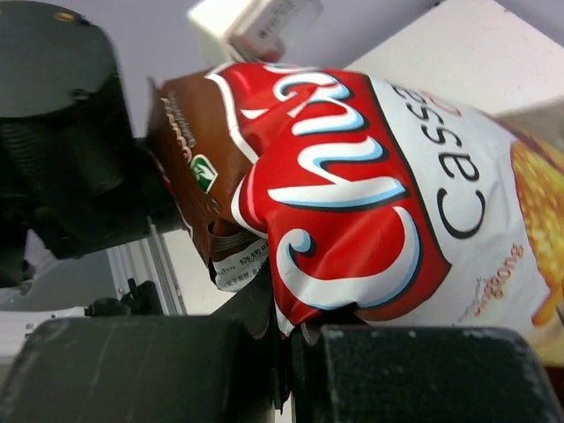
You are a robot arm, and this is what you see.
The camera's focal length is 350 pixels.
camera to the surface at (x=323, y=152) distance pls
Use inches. ~3.8 inches
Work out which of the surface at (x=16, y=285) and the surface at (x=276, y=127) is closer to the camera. the surface at (x=276, y=127)
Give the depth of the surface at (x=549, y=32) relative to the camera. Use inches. ~20.4 inches
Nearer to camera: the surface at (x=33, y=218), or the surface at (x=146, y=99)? the surface at (x=33, y=218)
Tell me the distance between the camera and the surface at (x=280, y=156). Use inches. ~3.9 inches
